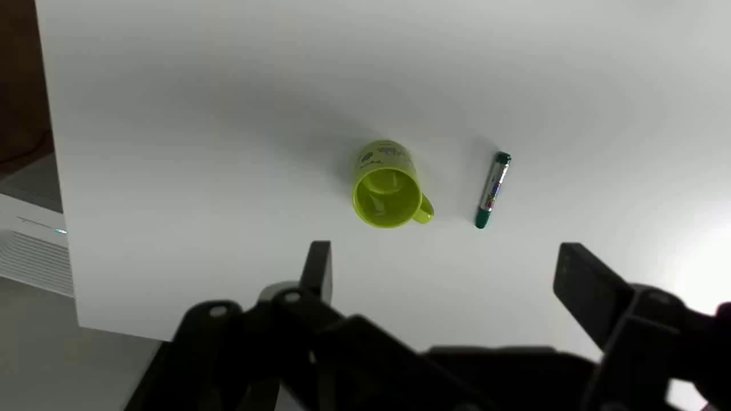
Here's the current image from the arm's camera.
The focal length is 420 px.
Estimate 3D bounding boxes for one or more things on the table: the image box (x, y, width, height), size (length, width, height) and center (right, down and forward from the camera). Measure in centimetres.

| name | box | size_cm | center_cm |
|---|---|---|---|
| green marker | [475, 152, 36, 77] | [11.8, 1.8, 1.6] | [18.1, -2.2, 60.8] |
| green mug | [352, 140, 82, 88] | [11.2, 9.5, 10.0] | [4.1, -3.1, 55.6] |

